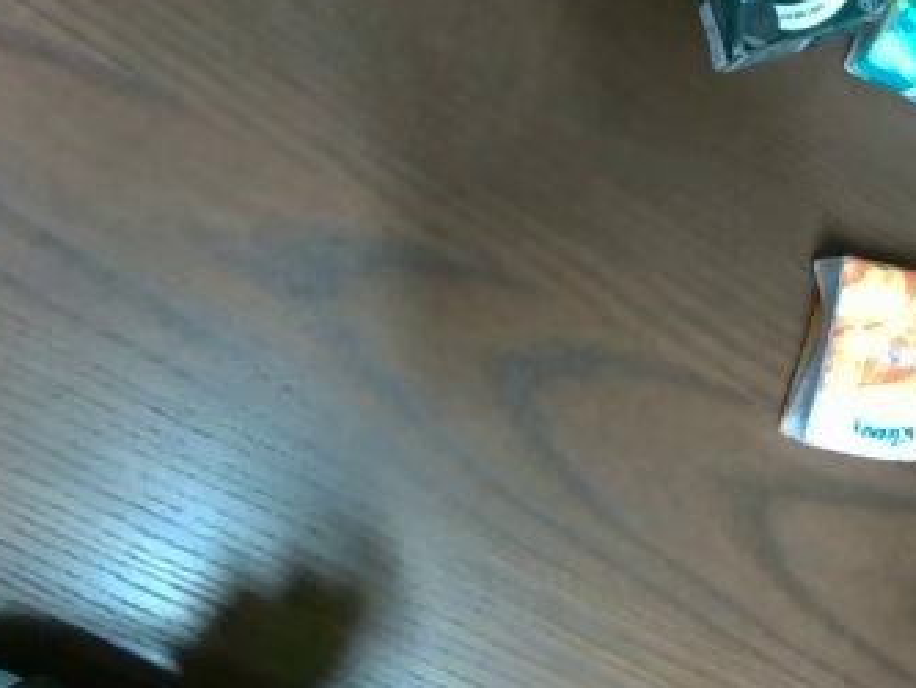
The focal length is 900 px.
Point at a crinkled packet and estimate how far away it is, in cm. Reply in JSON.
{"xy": [887, 309], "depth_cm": 33.6}
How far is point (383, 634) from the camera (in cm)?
34.7
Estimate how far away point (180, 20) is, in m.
0.318
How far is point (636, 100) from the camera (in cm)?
34.8
